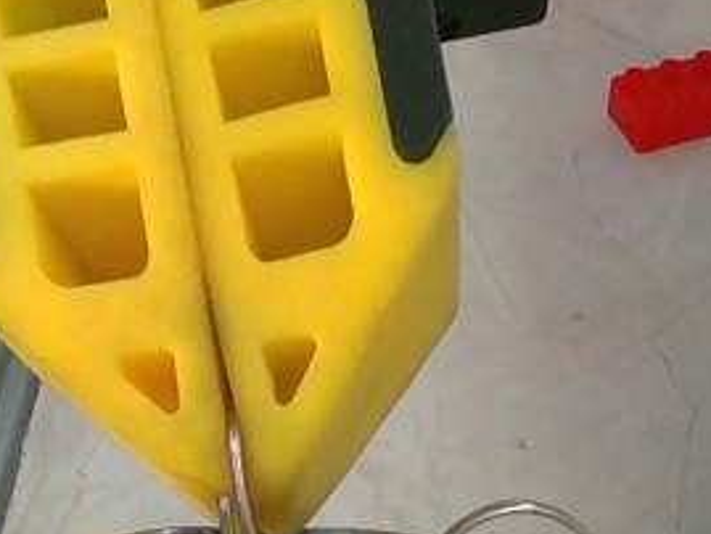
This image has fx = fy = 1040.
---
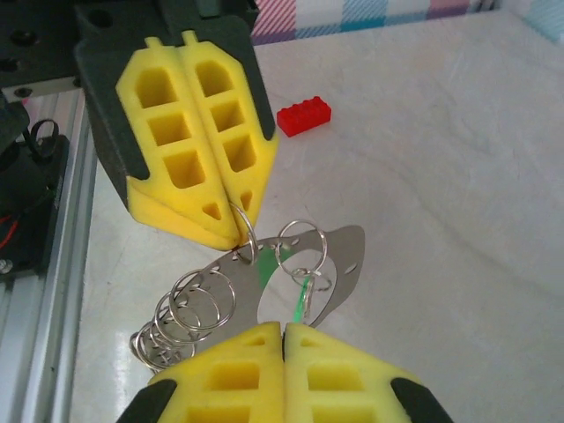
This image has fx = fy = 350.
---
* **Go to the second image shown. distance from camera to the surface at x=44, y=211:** 36.4cm
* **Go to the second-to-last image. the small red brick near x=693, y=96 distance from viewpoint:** 44.1cm
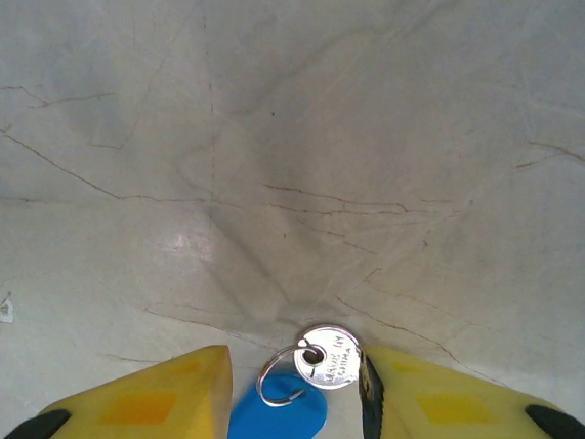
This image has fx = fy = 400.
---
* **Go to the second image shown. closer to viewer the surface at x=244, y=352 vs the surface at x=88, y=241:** the surface at x=244, y=352
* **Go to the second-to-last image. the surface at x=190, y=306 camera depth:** 12.8cm
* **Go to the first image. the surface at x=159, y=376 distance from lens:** 9.4cm
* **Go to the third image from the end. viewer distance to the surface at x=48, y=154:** 9.3cm
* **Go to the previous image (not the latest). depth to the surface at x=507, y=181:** 38.5cm
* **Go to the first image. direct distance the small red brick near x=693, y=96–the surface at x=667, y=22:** 8.4cm
